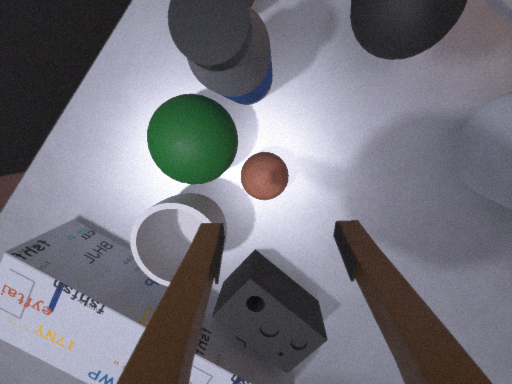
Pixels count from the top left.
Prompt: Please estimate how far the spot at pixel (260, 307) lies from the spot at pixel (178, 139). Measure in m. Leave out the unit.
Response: 0.15

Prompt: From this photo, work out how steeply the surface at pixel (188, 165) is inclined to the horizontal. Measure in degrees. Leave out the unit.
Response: 27

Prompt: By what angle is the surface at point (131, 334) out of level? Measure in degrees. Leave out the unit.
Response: 0

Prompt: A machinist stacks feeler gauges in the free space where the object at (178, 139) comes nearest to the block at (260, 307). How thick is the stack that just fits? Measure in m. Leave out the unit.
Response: 0.08

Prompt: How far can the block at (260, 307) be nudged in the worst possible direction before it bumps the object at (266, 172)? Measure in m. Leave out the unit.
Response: 0.06

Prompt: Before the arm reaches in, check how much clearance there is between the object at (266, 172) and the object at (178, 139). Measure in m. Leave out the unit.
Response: 0.01

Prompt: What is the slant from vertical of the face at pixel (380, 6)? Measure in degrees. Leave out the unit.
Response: 40

